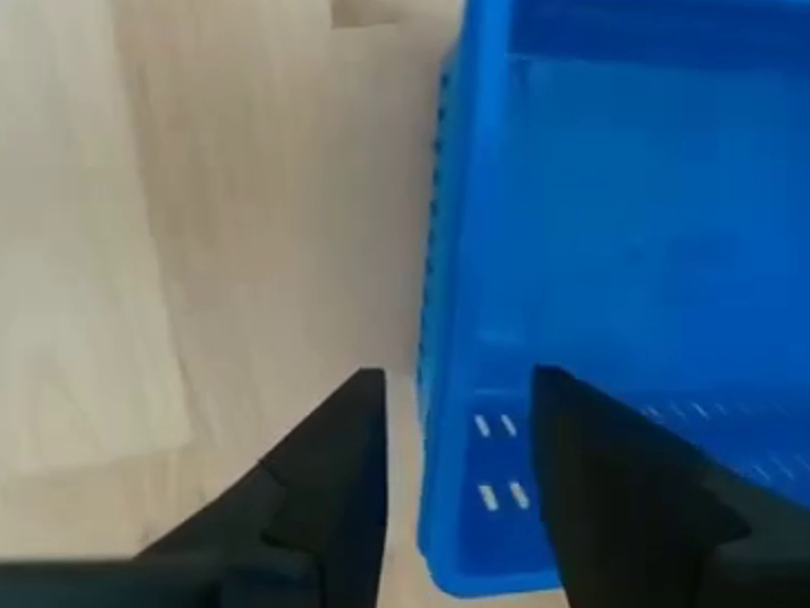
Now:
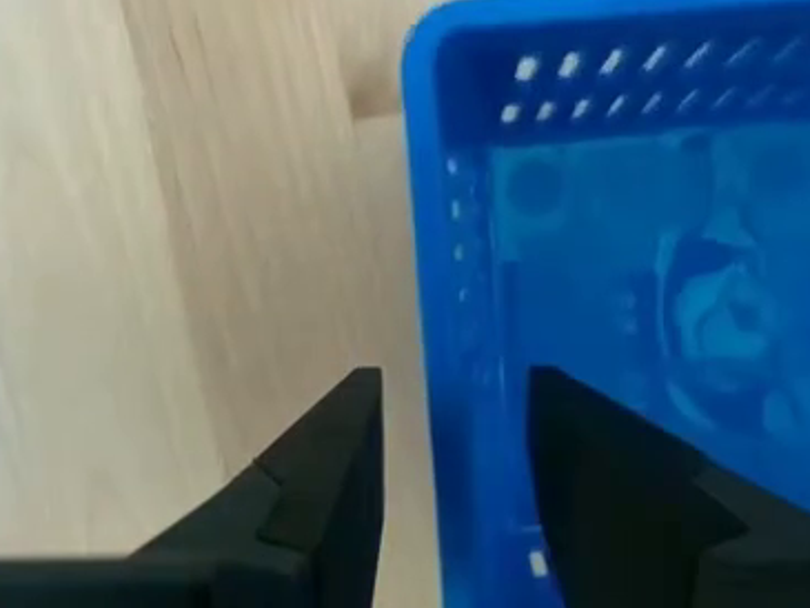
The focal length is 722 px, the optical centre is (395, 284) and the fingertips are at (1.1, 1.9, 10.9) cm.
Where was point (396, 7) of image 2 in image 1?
out of view
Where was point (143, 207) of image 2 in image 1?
[99, 88]
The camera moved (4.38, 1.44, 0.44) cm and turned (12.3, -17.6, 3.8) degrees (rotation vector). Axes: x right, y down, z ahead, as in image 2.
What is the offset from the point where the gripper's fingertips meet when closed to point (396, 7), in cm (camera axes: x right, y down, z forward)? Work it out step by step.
In image 1: out of view, so can't triangulate
Estimated depth ≈ 16.1 cm
Right of the camera = (x − centre x) × depth ÷ focal length = (396 − 395) × 16.1 ÷ 722 = 0.0 cm
Down from the camera = (y − centre y) × depth ÷ focal length = (7 − 284) × 16.1 ÷ 722 = -6.2 cm
Offset = (right, down, depth) − fingertips = (0.0, -6.2, 16.1) − (1.1, 1.9, 10.9) = (-1.1, -8.1, 5.2) cm
Would the fingertips close on that exact spot? no
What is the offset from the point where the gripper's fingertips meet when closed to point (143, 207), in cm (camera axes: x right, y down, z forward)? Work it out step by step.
In image 1: (99, 88)
Lens distortion: small
Without the rotation = (99, 88) rotated by (-12.3, 17.6, -3.8) degrees = (335, 268)
Shift in x = 335 − 143 = 192 px
Pixels from centre = 335 − 395 = -60 px
Depth = (focal length × move right − pixels from centre × move ahead) ÷ shift = (722 × 4.38 − (-60) × 0.44) ÷ 192 = (3162.36 − (-26.4)) ÷ 192 = 3188.76 ÷ 192 = 16.6 cm
Right of the camera = (x − centre x) × depth ÷ focal length = (143 − 395) × 16.6 ÷ 722 = -5.8 cm
Down from the camera = (y − centre y) × depth ÷ focal length = (207 − 284) × 16.6 ÷ 722 = -1.8 cm
Offset = (right, down, depth) − fingertips = (-5.8, -1.8, 16.6) − (1.1, 1.9, 10.9) = (-6.9, -3.7, 5.7) cm
Would the fingertips close on that exact spot? no
